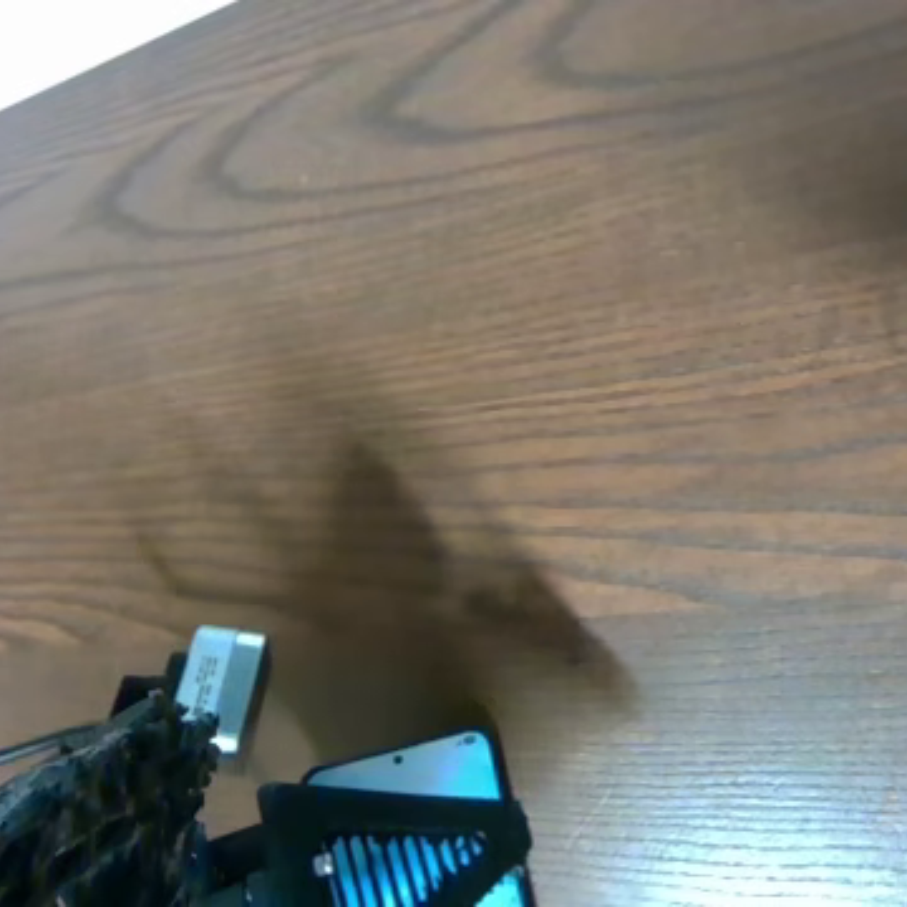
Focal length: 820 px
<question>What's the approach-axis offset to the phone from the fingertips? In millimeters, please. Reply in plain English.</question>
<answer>Around 165 millimetres to go.</answer>
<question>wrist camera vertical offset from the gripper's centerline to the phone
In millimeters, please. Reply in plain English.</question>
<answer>You need 173 millimetres down.</answer>
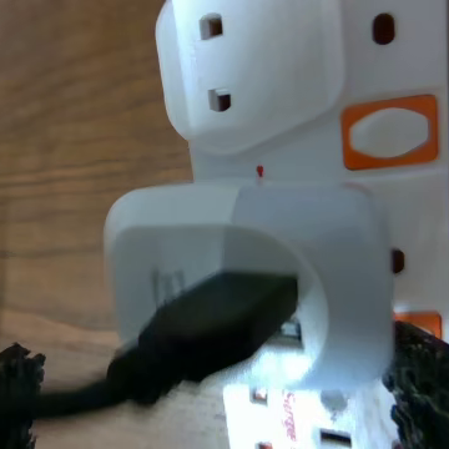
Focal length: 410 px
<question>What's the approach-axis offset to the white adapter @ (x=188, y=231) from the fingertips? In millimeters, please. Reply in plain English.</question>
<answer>Around 5 millimetres to go.</answer>
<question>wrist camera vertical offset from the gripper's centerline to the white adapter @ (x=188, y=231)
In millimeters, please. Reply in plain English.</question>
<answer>You need 34 millimetres up.</answer>
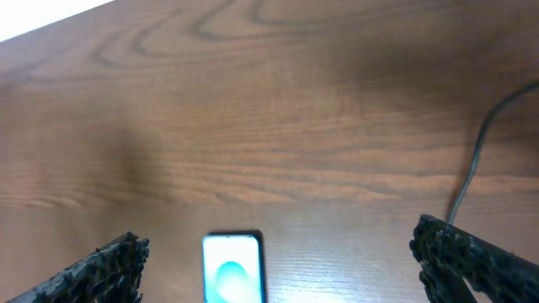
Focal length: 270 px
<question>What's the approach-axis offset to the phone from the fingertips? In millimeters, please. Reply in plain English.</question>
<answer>Around 163 millimetres to go.</answer>
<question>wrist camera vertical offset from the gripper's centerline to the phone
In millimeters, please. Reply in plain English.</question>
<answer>You need 170 millimetres down.</answer>
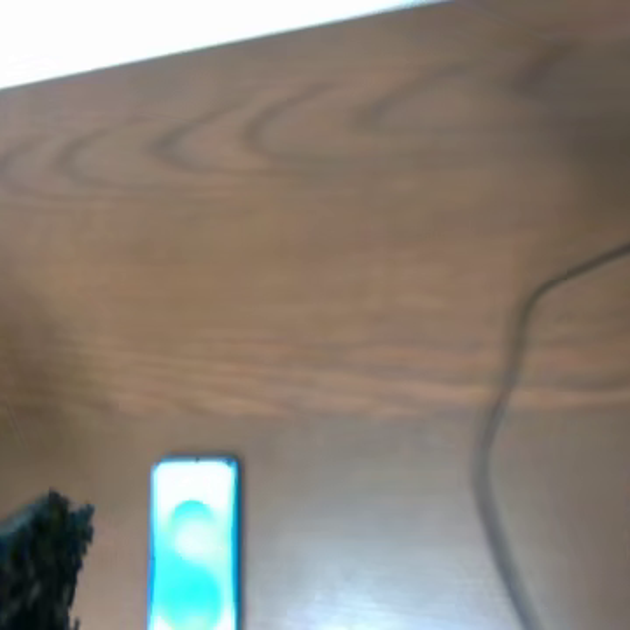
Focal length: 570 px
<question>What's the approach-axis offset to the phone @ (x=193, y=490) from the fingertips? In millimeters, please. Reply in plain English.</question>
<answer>Around 280 millimetres to go.</answer>
